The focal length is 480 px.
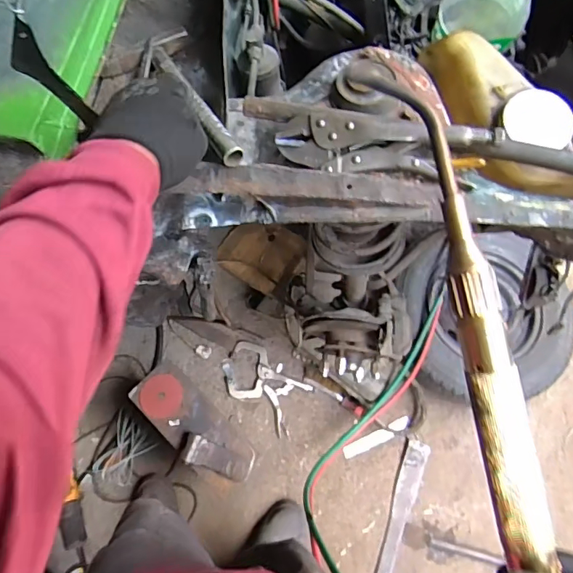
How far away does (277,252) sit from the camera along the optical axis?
144.1cm

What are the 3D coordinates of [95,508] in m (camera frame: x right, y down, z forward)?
(-0.503, 0.582, 1.281)

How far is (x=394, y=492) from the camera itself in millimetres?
1403

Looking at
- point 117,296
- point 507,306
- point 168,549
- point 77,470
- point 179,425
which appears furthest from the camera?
point 507,306

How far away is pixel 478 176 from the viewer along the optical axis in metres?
0.480

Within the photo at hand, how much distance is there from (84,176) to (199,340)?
3.859 feet

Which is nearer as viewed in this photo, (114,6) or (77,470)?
(114,6)

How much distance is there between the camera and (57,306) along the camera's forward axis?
0.258 meters

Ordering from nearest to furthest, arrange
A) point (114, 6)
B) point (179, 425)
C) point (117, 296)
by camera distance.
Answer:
1. point (117, 296)
2. point (114, 6)
3. point (179, 425)

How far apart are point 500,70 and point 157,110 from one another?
37.8 cm

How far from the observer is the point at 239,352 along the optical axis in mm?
1438

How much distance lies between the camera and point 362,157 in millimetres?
483

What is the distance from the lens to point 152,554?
0.641m

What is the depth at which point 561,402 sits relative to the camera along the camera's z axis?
60.36 inches

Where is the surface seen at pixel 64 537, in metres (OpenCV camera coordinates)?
(-0.539, 0.606, 1.182)

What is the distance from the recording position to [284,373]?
56.86 inches

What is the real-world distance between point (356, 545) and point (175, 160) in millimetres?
1298

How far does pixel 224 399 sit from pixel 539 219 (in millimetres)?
1098

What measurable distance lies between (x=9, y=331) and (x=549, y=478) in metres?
1.662

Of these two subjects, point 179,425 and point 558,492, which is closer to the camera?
point 179,425

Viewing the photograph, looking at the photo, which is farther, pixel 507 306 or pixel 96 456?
pixel 507 306

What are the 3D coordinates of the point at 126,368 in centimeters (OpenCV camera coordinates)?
(-46.4, 23.5, 138.3)

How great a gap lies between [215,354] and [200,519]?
44.1 centimetres
